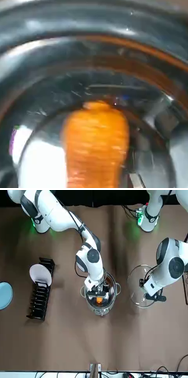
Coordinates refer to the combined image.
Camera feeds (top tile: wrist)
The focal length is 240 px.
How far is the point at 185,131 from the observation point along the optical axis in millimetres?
197

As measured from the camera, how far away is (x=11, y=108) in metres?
0.188

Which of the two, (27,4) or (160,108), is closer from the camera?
(27,4)

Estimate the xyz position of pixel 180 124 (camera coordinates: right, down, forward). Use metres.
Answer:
(0.070, 0.025, 0.197)

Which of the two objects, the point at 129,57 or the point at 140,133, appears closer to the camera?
the point at 129,57

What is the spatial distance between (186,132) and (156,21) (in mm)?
95

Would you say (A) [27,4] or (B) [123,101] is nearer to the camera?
(A) [27,4]

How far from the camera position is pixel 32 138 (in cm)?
19.8

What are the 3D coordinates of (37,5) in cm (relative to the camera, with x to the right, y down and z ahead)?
(-3.4, -5.3, 14.2)

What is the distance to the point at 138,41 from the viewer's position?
163 millimetres

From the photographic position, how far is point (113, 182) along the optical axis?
0.167m

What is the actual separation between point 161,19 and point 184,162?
0.116 metres

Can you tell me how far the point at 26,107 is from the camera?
0.630 feet

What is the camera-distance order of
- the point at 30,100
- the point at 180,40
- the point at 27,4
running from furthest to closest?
the point at 30,100 > the point at 180,40 > the point at 27,4

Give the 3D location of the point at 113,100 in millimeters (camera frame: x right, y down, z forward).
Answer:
(16, 6, 195)

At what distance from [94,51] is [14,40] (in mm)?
55

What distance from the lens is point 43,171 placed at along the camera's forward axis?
19.8 centimetres

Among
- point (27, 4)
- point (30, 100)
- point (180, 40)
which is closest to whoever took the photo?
point (27, 4)

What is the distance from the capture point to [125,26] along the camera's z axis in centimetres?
15.7

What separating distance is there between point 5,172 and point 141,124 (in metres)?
0.119

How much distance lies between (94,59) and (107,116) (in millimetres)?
43

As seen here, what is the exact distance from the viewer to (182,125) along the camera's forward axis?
0.197 meters
